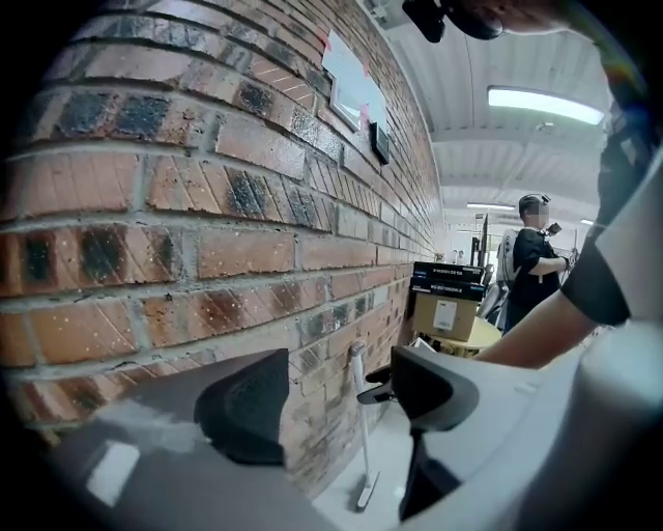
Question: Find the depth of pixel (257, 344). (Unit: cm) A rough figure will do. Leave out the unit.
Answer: 17

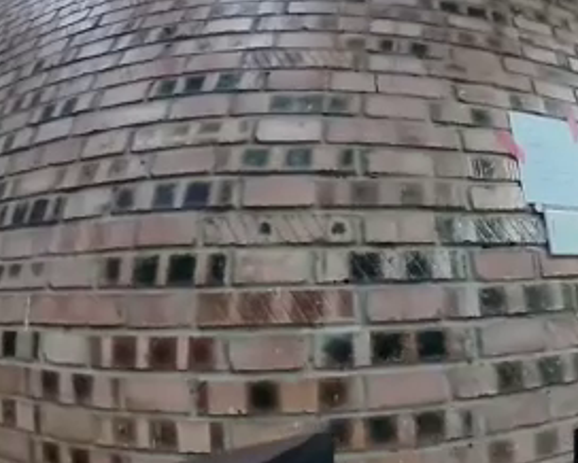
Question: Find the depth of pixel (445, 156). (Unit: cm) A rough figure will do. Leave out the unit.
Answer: 51

